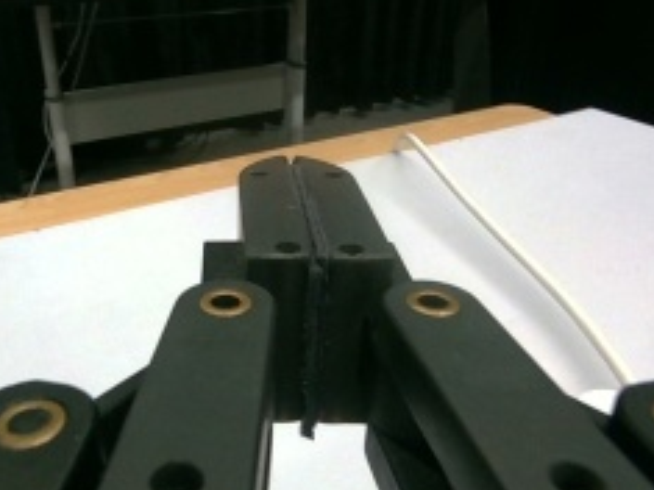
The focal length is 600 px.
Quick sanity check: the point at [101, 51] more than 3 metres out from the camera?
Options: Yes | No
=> No
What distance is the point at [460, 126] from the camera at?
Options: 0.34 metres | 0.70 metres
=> 0.70 metres
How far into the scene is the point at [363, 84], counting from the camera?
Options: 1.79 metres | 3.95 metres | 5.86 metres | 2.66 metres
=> 2.66 metres
